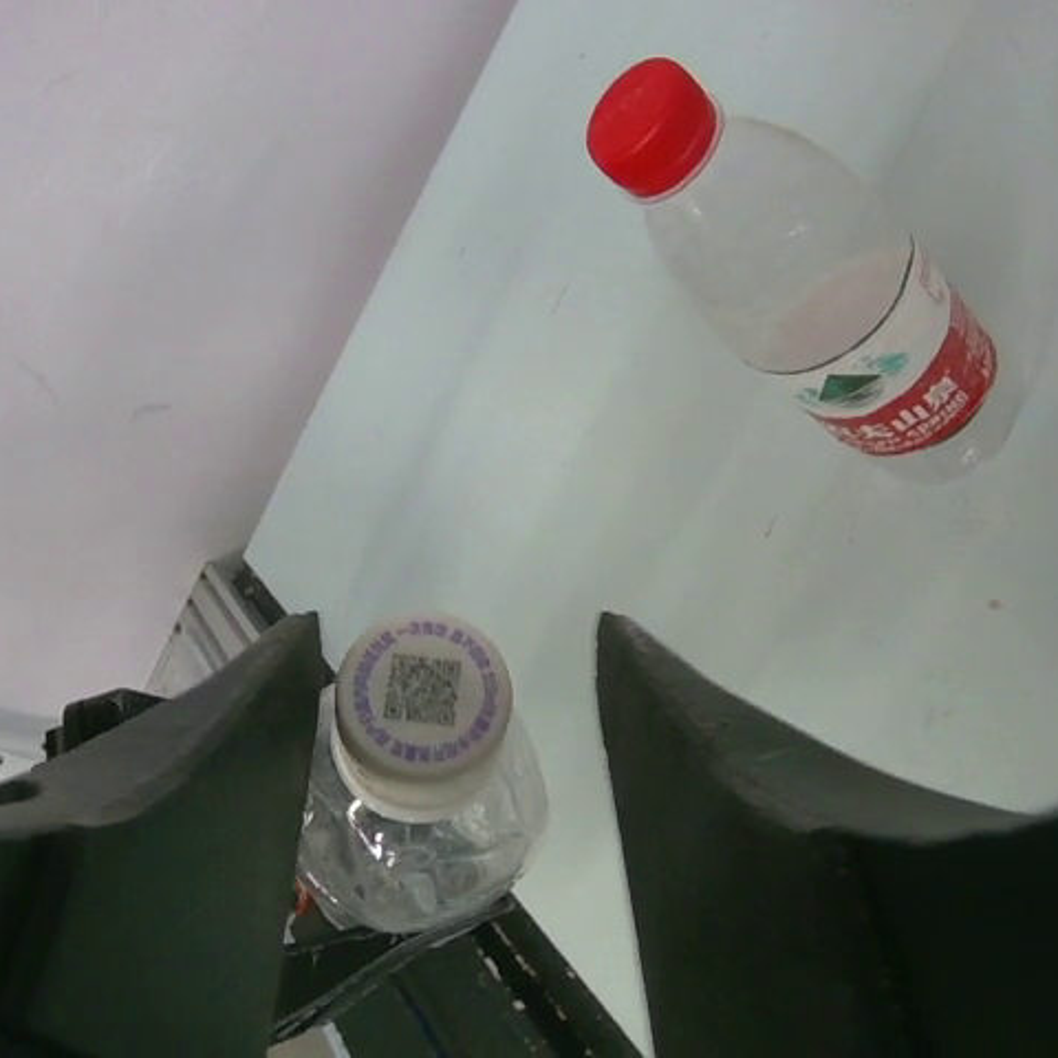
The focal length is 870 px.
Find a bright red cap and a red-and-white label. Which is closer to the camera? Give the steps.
Bright red cap: at (653, 131), depth: about 21.8 cm
Red-and-white label: at (918, 380), depth: about 29.2 cm
Compare the depths: 21.8 < 29.2
Closer: bright red cap
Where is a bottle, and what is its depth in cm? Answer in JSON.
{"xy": [823, 296], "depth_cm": 25.7}
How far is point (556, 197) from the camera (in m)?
0.621
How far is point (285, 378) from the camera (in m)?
0.828
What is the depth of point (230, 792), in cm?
9.5
